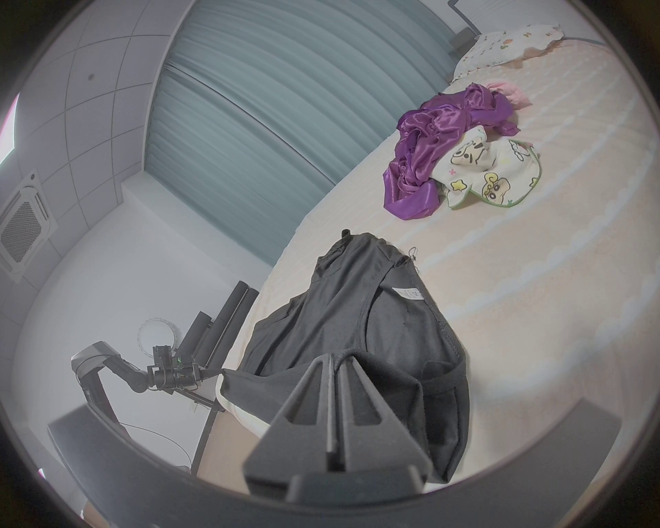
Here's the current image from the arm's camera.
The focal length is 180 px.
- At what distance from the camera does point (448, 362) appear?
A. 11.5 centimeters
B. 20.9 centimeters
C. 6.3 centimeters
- A
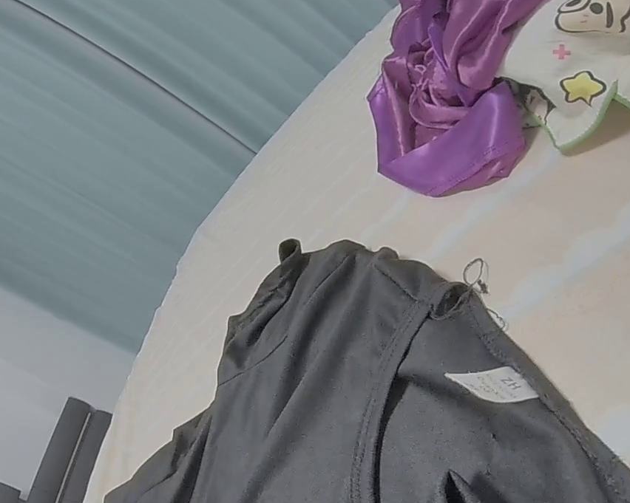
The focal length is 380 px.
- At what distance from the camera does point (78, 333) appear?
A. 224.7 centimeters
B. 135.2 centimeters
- A
